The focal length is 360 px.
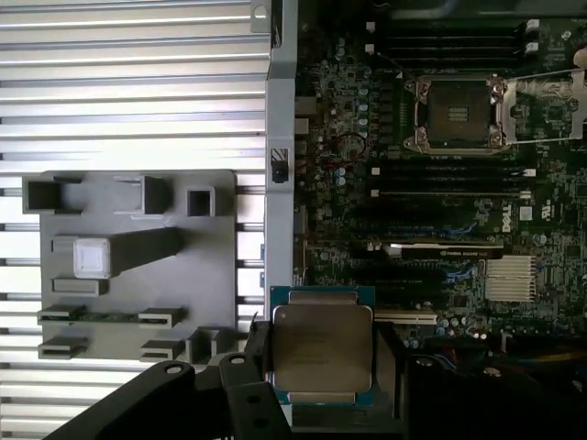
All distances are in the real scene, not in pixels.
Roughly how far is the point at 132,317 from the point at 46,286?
109 millimetres

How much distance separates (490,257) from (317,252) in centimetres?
15.3

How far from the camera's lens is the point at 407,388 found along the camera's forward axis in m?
0.105

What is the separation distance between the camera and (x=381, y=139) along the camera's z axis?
1.159 feet

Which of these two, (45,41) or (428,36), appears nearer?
(428,36)

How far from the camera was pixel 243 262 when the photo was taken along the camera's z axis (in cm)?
39.0

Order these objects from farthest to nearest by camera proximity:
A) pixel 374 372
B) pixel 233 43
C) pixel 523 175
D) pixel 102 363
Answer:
pixel 102 363 > pixel 233 43 > pixel 523 175 > pixel 374 372

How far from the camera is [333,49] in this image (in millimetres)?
354

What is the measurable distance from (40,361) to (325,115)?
420 millimetres

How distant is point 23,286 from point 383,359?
0.436m

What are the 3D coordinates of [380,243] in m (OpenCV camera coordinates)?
(0.071, 0.016, 0.299)

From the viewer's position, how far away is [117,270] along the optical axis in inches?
10.34

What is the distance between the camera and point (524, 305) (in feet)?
1.164

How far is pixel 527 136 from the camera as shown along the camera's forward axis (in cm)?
34.8

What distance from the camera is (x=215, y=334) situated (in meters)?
0.382

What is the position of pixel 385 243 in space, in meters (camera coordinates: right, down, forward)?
(0.075, 0.016, 0.298)

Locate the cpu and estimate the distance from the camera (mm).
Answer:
(321, 340), 156 mm

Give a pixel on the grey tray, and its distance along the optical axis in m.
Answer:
(212, 303), 0.390 m

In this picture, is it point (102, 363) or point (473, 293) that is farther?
point (102, 363)
